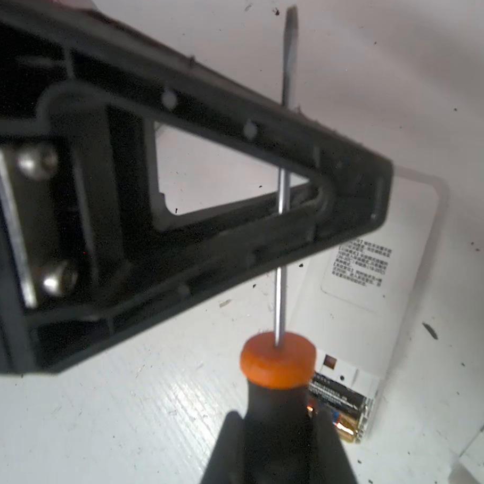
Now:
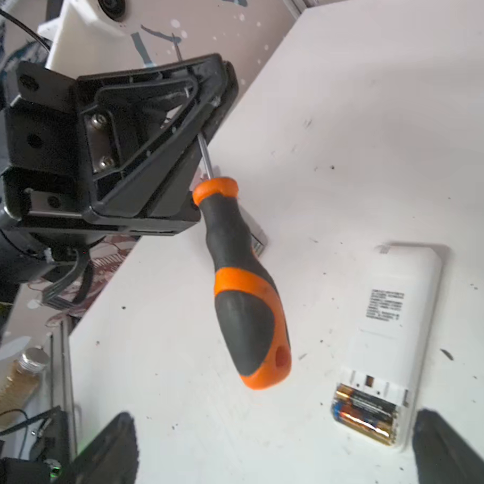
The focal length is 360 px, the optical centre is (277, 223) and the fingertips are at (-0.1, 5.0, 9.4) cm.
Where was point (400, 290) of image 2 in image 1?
[385, 245]
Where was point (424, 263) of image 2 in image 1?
[422, 207]
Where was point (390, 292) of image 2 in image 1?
[371, 244]
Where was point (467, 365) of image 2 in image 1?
[454, 348]
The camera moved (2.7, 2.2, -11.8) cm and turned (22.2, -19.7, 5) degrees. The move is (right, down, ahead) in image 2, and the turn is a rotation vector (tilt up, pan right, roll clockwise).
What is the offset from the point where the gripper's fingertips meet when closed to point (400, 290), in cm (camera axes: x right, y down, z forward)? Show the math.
Same point in image 1: (385, 245)
Lens distortion: small
Corrected for the turn = (385, 245) rotated by (-22.2, 19.7, -5) degrees = (577, 399)
Parallax in x = 577 - 400 = 177 px
Pixels from centre = 577 - 277 = 300 px
Depth = (focal length · move right - pixels from centre · move ahead) / parallax = (360 · 2.7 - 300 · (-11.8)) / 177 = (972 - (-3540)) / 177 = 4512 / 177 = 25.5 cm
Right of the camera ≈ 8.7 cm
Down from the camera ≈ 4.5 cm
From the fingertips = (right, down, depth) - fingertips = (8.7, 4.5, 25.5) - (-0.1, 5.0, 9.4) = (8.8, -0.5, 16.1) cm
Is that point where the fingertips would close? no
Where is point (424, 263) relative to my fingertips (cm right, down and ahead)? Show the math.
Same point in image 1: (422, 207)
Lens distortion: small
Corrected for the turn = (422, 207) rotated by (-22.2, 19.7, -5) degrees = (619, 343)
Parallax in x = 619 - 424 = 195 px
Pixels from centre = 619 - 277 = 342 px
Depth = (focal length · move right - pixels from centre · move ahead) / parallax = (360 · 2.7 - 342 · (-11.8)) / 195 = (972 - (-4035.6)) / 195 = 5007.6 / 195 = 25.7 cm
Right of the camera ≈ 10.5 cm
Down from the camera ≈ 2.7 cm
From the fingertips = (right, down, depth) - fingertips = (10.5, 2.7, 25.7) - (-0.1, 5.0, 9.4) = (10.6, -2.3, 16.3) cm
Is that point where the fingertips would close? no
